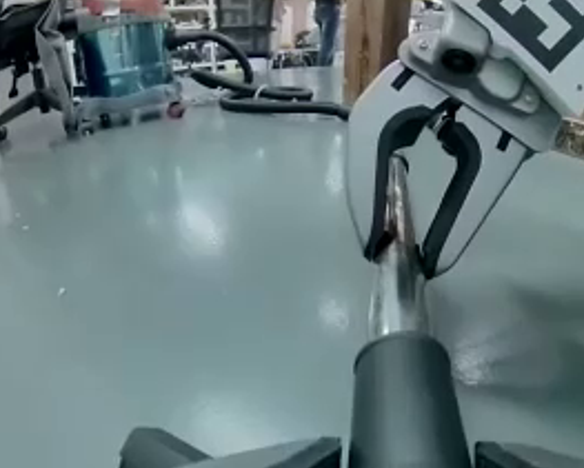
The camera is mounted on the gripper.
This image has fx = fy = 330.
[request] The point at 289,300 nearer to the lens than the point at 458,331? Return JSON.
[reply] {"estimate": false}
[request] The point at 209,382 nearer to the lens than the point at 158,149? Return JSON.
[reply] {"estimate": true}
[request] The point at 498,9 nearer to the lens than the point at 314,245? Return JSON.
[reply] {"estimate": true}
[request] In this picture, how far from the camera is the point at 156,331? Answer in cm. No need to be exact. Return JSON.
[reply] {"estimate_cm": 29}
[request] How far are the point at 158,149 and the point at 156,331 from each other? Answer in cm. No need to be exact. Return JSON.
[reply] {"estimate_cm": 64}
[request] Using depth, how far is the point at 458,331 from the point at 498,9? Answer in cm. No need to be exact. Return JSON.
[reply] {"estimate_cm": 24}
